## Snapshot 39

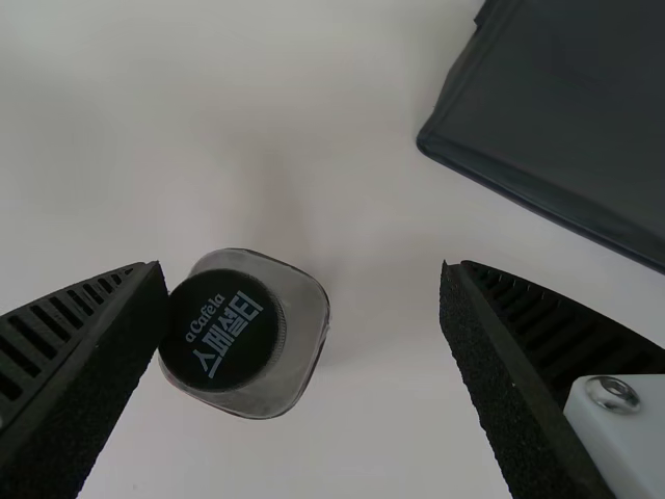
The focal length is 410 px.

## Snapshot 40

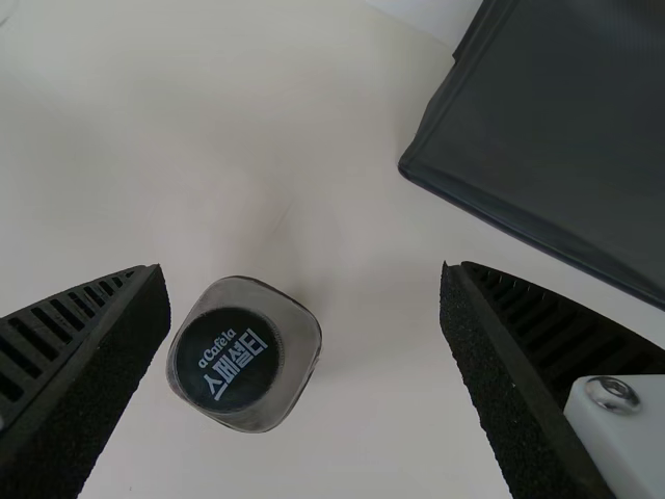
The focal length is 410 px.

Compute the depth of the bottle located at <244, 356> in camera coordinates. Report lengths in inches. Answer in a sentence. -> The depth of the bottle located at <244, 356> is 5.7 in.
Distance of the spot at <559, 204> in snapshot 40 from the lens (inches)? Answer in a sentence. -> The camera is separated from the spot at <559, 204> in snapshot 40 by 10.7 in.
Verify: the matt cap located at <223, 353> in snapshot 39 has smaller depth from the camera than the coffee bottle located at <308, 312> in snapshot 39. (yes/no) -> yes
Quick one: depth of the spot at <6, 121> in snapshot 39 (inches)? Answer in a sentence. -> The estimated depth of the spot at <6, 121> in snapshot 39 from the camera is 11.7 in.
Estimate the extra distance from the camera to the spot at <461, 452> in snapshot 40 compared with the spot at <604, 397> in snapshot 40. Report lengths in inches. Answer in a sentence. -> The range offset of the spot at <461, 452> in snapshot 40 beyond the spot at <604, 397> in snapshot 40 is 9.5 in.
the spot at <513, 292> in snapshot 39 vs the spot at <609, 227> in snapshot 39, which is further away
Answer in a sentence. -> Looking at the spot at <513, 292> in snapshot 39 and the spot at <609, 227> in snapshot 39, the one further back is the spot at <609, 227> in snapshot 39.
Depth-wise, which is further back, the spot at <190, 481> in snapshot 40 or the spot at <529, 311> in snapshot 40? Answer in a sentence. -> Comparing the spot at <529, 311> in snapshot 40 and the spot at <190, 481> in snapshot 40, the more distant object is the spot at <190, 481> in snapshot 40.
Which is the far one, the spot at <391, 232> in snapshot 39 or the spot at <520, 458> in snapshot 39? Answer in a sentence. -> Checking the spot at <391, 232> in snapshot 39 against the spot at <520, 458> in snapshot 39, the farther from the camera turns out to be the spot at <391, 232> in snapshot 39.
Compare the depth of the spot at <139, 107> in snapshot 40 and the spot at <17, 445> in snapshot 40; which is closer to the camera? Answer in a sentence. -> Looking at the spot at <139, 107> in snapshot 40 and the spot at <17, 445> in snapshot 40, the camera sits closer to the spot at <17, 445> in snapshot 40.
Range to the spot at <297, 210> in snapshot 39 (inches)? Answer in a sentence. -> The distance from the camera to the spot at <297, 210> in snapshot 39 comes out to 11.8 in.
